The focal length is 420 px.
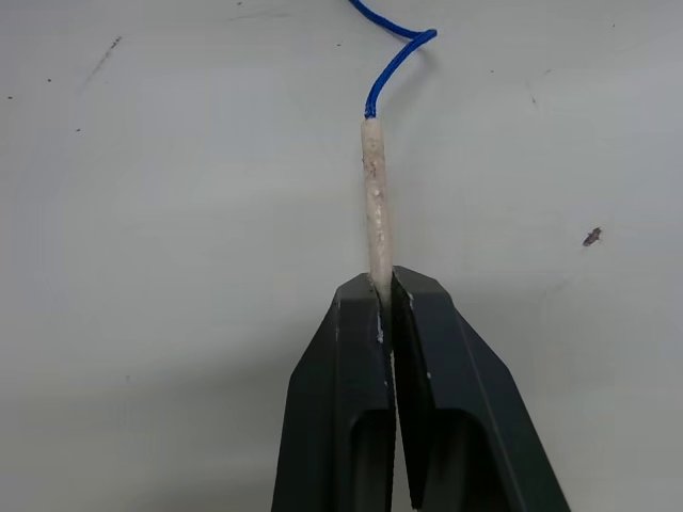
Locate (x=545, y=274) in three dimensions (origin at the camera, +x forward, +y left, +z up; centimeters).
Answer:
(10.9, -5.4, -0.6)

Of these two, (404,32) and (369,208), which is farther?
(404,32)

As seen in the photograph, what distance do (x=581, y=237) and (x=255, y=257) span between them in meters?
0.088

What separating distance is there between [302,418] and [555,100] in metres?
0.123

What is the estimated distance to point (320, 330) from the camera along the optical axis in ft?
0.247

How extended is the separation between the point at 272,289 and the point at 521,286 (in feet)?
0.209

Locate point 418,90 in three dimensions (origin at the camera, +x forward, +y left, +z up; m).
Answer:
(0.124, -0.023, 0.049)

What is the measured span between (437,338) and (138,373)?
0.072 meters

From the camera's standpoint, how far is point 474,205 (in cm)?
11.3

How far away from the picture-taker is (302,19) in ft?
0.443

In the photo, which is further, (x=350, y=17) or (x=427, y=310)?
(x=350, y=17)

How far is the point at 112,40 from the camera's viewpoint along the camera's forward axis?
0.434 ft

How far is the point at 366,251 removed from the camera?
0.107m

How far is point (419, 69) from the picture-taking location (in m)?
0.127

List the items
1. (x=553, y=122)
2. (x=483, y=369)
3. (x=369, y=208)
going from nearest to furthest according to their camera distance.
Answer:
1. (x=483, y=369)
2. (x=369, y=208)
3. (x=553, y=122)

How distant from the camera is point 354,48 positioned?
5.14 inches

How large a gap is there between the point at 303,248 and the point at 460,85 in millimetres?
70

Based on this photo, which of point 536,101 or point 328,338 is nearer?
point 328,338

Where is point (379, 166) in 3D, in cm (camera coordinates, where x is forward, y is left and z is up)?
(10.5, -1.0, 2.2)

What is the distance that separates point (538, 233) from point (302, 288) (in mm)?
65

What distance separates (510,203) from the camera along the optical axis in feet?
0.377

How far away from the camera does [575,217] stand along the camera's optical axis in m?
0.116

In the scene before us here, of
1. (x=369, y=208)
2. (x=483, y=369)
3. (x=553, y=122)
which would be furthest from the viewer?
(x=553, y=122)
